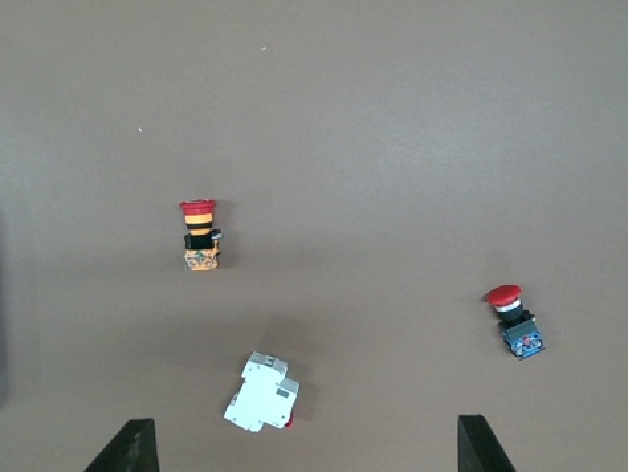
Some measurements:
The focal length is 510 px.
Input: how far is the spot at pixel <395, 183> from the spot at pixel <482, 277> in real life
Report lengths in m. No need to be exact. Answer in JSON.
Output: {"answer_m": 0.15}
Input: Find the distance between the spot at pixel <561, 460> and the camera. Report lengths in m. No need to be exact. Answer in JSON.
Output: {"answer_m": 0.59}
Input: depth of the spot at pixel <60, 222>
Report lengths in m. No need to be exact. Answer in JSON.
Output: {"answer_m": 0.61}
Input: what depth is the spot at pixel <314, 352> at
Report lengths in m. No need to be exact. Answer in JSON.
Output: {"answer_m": 0.60}
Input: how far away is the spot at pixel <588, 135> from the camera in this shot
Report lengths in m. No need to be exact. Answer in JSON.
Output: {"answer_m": 0.55}
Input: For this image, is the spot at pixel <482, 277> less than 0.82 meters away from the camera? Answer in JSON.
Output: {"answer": true}
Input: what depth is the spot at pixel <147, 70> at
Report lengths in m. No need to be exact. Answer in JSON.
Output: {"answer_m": 0.58}
